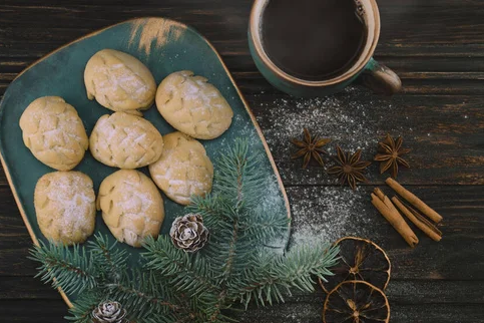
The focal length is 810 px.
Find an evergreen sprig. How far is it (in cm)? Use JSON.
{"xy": [184, 274], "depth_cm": 65.1}
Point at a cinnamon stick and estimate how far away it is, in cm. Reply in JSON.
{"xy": [393, 217], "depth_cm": 70.4}
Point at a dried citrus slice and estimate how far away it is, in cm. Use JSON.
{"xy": [359, 264], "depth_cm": 69.6}
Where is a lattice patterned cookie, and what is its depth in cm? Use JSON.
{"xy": [130, 206], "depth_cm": 67.4}
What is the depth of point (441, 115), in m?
0.73
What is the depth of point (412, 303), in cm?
71.0
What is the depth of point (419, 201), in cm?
71.2
